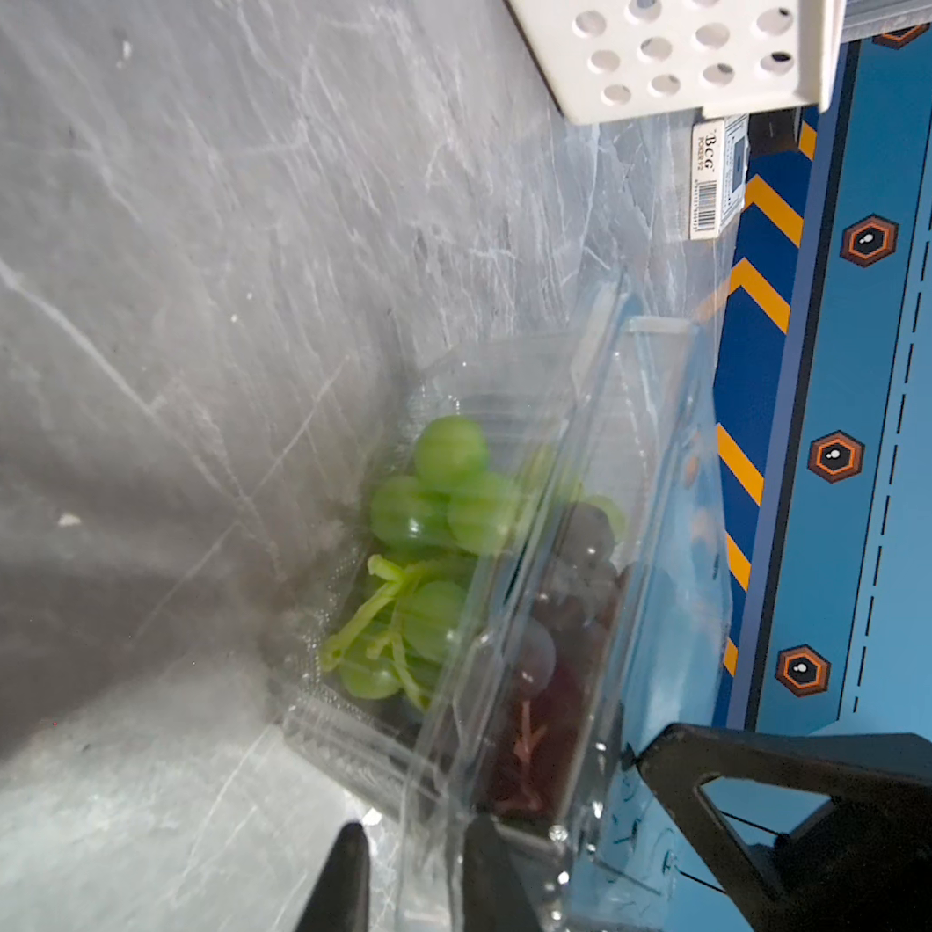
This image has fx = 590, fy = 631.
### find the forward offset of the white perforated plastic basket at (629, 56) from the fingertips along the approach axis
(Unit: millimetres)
Something like 159 millimetres.

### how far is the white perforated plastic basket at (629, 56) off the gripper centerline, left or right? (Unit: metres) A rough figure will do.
Around 0.06 metres right.

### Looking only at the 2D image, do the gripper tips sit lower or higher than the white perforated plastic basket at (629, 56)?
The gripper tips are lower in the 2D image.

